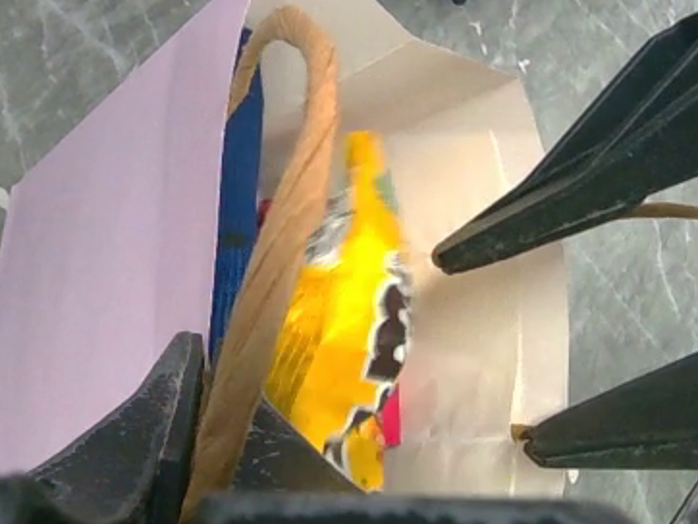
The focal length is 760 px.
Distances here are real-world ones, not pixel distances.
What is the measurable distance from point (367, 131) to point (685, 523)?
15.31 inches

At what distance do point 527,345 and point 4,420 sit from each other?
6.83 inches

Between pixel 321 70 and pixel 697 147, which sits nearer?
pixel 321 70

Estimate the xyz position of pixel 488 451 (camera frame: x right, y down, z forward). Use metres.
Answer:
(0.037, 0.052, 0.213)

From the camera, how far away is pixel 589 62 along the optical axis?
1.851 feet

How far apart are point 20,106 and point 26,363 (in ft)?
0.507

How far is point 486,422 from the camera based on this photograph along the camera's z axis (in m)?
0.217

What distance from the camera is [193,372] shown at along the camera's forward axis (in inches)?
4.52

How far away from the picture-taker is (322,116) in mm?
131

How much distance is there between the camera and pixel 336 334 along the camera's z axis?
0.177 m

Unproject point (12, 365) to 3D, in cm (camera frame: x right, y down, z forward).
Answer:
(-12.0, 3.7, 25.5)

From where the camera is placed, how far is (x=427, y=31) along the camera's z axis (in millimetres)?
490

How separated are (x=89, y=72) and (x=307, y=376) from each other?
0.843 feet

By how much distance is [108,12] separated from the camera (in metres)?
0.377

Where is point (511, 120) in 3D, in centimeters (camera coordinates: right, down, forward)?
(4.6, -4.1, 22.5)

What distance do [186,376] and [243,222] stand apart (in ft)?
0.231

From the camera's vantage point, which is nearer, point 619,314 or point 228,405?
point 228,405

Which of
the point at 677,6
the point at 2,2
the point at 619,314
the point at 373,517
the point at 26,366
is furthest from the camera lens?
the point at 677,6

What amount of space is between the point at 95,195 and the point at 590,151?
13.1 cm

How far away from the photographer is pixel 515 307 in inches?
8.79

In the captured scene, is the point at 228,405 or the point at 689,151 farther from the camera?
the point at 689,151

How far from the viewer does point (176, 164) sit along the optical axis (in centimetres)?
16.4

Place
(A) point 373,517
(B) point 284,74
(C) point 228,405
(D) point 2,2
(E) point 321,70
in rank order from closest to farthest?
(A) point 373,517 < (C) point 228,405 < (E) point 321,70 < (B) point 284,74 < (D) point 2,2
